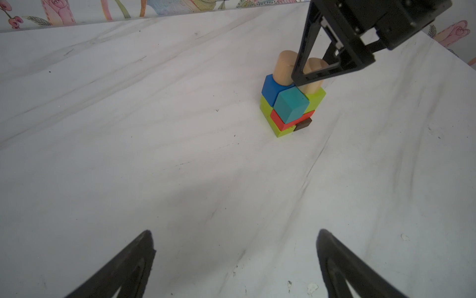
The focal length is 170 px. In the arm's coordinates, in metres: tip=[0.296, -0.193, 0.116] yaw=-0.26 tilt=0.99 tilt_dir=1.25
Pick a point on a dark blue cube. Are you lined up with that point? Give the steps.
Dark blue cube: at (271, 88)
Going straight down, the gripper lands at: (226, 244)
Offset right in the image ≈ 0.057 m
Offset up in the image ≈ 0.174 m
Image right, in the arm's axes = (cos(yaw), sin(yaw)) = (cos(-0.26), sin(-0.26)) = (0.966, -0.257)
Image up, in the arm's axes = (-sin(yaw), cos(yaw)) = (0.257, 0.966)
Move = offset right * image right + offset up * image up = 0.057 * (0.966, -0.257) + 0.174 * (0.257, 0.966) = (0.100, 0.153) m
Goal = tip + move = (0.296, -0.193) + (0.100, 0.153) = (0.396, -0.040) m
Distance to move = sqrt(0.100^2 + 0.153^2) = 0.183 m
Lined up (within 0.02 m)? 0.183 >= 0.02, so no
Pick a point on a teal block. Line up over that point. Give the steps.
Teal block: at (291, 103)
Going straight down, the gripper lands at: (226, 244)
Offset right in the image ≈ 0.078 m
Offset up in the image ≈ 0.145 m
Image right, in the arm's axes = (cos(yaw), sin(yaw)) = (cos(-0.26), sin(-0.26)) = (0.966, -0.257)
Image up, in the arm's axes = (-sin(yaw), cos(yaw)) = (0.257, 0.966)
Move = offset right * image right + offset up * image up = 0.078 * (0.966, -0.257) + 0.145 * (0.257, 0.966) = (0.113, 0.120) m
Goal = tip + move = (0.296, -0.193) + (0.113, 0.120) = (0.409, -0.073) m
Distance to move = sqrt(0.113^2 + 0.120^2) = 0.165 m
Lined up before the move (within 0.02 m)? 0.165 >= 0.02, so no
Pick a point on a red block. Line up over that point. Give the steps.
Red block: at (283, 126)
Going straight down, the gripper lands at: (226, 244)
Offset right in the image ≈ 0.078 m
Offset up in the image ≈ 0.137 m
Image right, in the arm's axes = (cos(yaw), sin(yaw)) = (cos(-0.26), sin(-0.26)) = (0.966, -0.257)
Image up, in the arm's axes = (-sin(yaw), cos(yaw)) = (0.257, 0.966)
Move = offset right * image right + offset up * image up = 0.078 * (0.966, -0.257) + 0.137 * (0.257, 0.966) = (0.111, 0.112) m
Goal = tip + move = (0.296, -0.193) + (0.111, 0.112) = (0.407, -0.081) m
Distance to move = sqrt(0.111^2 + 0.112^2) = 0.158 m
Lined up before the move (within 0.02 m)? 0.158 >= 0.02, so no
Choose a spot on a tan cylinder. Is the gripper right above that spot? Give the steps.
Tan cylinder: at (314, 63)
Going straight down, the gripper lands at: (226, 244)
Offset right in the image ≈ 0.101 m
Offset up in the image ≈ 0.179 m
Image right, in the arm's axes = (cos(yaw), sin(yaw)) = (cos(-0.26), sin(-0.26)) = (0.966, -0.257)
Image up, in the arm's axes = (-sin(yaw), cos(yaw)) = (0.257, 0.966)
Move = offset right * image right + offset up * image up = 0.101 * (0.966, -0.257) + 0.179 * (0.257, 0.966) = (0.144, 0.147) m
Goal = tip + move = (0.296, -0.193) + (0.144, 0.147) = (0.440, -0.046) m
Distance to move = sqrt(0.144^2 + 0.147^2) = 0.206 m
Lined up (within 0.02 m)? 0.206 >= 0.02, so no
